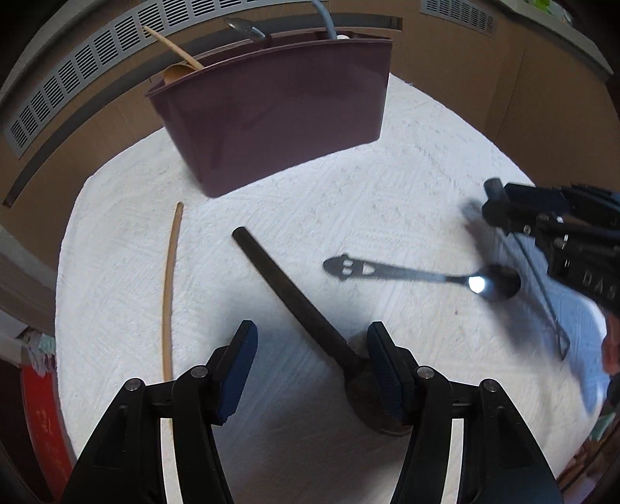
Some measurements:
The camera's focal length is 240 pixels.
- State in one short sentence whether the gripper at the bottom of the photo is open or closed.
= The gripper is open, with its two fingers apart.
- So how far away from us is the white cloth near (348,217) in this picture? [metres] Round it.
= 0.16
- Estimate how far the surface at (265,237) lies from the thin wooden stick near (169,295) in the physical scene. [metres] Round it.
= 0.08
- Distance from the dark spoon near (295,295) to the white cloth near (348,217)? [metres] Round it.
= 0.07
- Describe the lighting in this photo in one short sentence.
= The lighting is fairly dim, with soft shadows on the white surface and darkened corners.
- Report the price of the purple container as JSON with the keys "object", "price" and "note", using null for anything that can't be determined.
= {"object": "purple container", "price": null, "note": "The price can't be told from the photo."}
